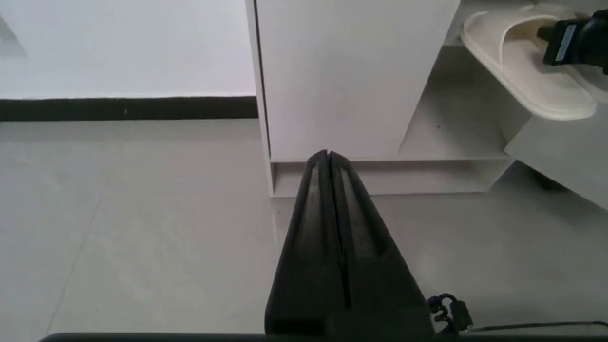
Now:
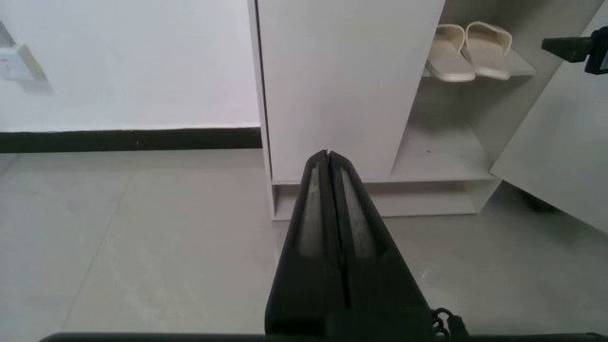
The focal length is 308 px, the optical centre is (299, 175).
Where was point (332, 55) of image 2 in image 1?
[341, 22]
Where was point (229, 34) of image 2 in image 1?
out of view
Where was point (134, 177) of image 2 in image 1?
[124, 150]
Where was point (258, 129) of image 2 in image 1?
[255, 100]
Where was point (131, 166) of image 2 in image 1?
[120, 138]
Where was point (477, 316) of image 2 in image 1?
[479, 299]
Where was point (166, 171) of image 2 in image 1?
[158, 143]
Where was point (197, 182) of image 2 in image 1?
[191, 156]
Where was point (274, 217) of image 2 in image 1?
[272, 194]
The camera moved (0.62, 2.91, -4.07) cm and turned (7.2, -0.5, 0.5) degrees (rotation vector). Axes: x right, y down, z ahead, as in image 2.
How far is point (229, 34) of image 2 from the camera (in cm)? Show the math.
Match in image 1: out of view, so can't triangulate
Depth ~ 63.1 cm
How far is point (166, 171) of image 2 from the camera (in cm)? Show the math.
Match in image 1: (158, 143)
Lens distortion: small
With the camera's turn undone = (158, 143) rotated by (-7.2, 0.5, -0.5) degrees = (162, 183)
Shift in y = 183 - 171 = 12 px
Pixels from centre = 183 - 175 = 8 px
Depth = (focal length * move down - pixels from centre * move ahead) / shift = (308 * 2.91 - 8 * (-4.07)) / 12 = (896.28 - (-32.56)) / 12 = 928.84 / 12 = 77.4 cm
